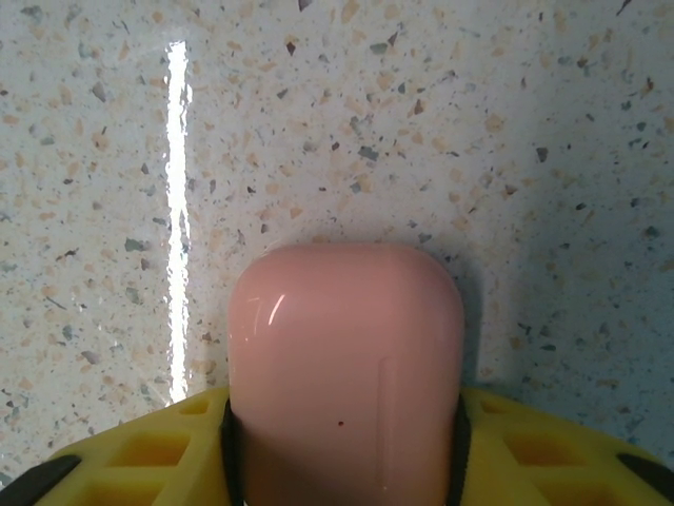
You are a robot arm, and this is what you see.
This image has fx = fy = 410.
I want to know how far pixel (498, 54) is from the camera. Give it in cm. 7.9 cm.
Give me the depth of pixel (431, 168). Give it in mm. 84 mm.
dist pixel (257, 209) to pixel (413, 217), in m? 0.033 m.
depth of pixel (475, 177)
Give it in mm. 84 mm.
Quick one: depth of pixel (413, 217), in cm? 8.6 cm.
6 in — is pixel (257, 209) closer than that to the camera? Yes.
